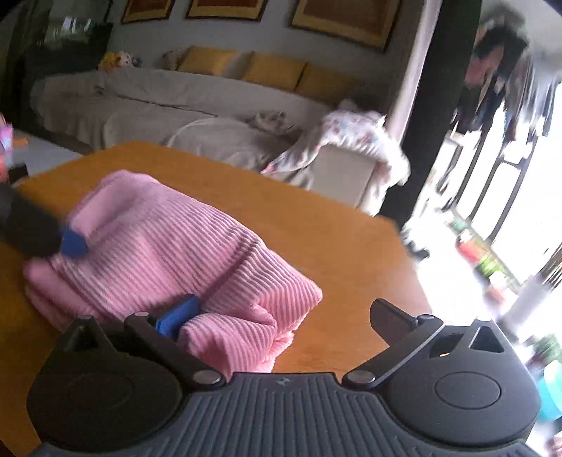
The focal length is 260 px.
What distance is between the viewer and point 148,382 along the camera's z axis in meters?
0.05

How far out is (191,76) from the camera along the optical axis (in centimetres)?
156.0

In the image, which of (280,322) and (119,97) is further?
(119,97)

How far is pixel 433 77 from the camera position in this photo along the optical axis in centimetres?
102.0

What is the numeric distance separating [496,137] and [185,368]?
3.60 meters

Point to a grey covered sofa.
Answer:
(158, 101)

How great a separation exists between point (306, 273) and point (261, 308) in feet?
0.46

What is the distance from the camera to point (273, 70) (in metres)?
1.50

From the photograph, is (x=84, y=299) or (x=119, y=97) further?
(x=119, y=97)

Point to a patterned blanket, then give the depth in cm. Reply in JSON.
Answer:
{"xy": [352, 137], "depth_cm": 84.2}

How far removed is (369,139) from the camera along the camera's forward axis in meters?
0.84

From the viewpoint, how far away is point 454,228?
284.2 cm

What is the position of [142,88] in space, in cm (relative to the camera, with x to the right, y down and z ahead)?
(-111.2, -118.9, 160.5)

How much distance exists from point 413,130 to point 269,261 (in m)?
1.37

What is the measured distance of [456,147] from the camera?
315.9 cm

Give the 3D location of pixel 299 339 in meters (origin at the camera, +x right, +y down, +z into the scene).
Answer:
(0.012, 0.076, 0.192)

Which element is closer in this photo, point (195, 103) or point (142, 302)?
point (142, 302)

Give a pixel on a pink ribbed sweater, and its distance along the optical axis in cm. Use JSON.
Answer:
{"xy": [169, 246], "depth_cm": 13.4}

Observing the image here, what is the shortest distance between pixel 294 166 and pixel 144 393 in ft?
3.09

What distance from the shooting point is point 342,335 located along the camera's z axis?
0.21m

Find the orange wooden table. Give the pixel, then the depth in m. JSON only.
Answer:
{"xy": [315, 225], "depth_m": 0.376}
